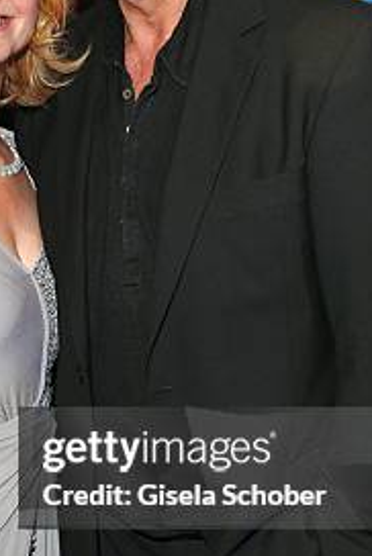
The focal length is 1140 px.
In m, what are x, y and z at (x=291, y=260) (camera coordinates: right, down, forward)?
(0.14, -0.02, 1.54)

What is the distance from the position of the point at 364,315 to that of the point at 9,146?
73 centimetres

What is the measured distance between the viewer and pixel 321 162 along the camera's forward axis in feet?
4.89

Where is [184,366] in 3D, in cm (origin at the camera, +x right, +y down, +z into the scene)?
(0, 12, 158)

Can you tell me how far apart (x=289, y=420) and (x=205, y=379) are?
0.14 meters

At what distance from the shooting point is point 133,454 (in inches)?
66.8

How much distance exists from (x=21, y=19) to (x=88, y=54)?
0.55ft

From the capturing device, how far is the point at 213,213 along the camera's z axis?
153cm

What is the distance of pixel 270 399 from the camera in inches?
62.6

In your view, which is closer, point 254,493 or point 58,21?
point 254,493

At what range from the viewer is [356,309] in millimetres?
1518

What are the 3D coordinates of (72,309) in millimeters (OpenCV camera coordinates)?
(-173, 48, 1727)

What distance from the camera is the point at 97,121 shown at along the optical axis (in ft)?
5.85

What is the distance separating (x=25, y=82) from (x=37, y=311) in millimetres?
422

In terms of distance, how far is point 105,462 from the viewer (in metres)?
1.74

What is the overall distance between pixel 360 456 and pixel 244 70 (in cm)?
55

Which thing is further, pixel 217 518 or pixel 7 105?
pixel 7 105

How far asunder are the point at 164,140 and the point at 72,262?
24cm

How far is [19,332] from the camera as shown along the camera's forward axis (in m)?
1.66

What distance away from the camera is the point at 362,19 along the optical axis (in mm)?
1525
